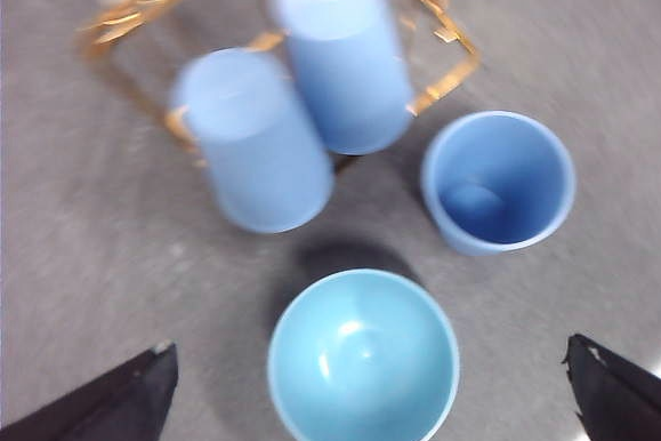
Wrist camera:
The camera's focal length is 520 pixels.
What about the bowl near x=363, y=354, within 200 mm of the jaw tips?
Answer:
Nope.
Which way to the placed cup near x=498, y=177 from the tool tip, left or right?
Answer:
Right, no doubt.
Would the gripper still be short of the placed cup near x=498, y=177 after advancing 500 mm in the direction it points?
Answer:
Nope.
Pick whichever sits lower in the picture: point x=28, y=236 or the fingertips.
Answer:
In the picture, the fingertips appear lower than point x=28, y=236.
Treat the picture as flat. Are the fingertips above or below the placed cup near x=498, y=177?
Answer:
The fingertips appear below the placed cup near x=498, y=177 in the picture.
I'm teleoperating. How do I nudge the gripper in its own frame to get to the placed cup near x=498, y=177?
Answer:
Move 89 mm right, 26 mm down and 259 mm forward.
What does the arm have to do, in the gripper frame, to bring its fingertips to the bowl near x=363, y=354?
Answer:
Using the gripper's own axes, the move from the fingertips to the bowl near x=363, y=354 is 9 mm left, 148 mm down and 217 mm forward.
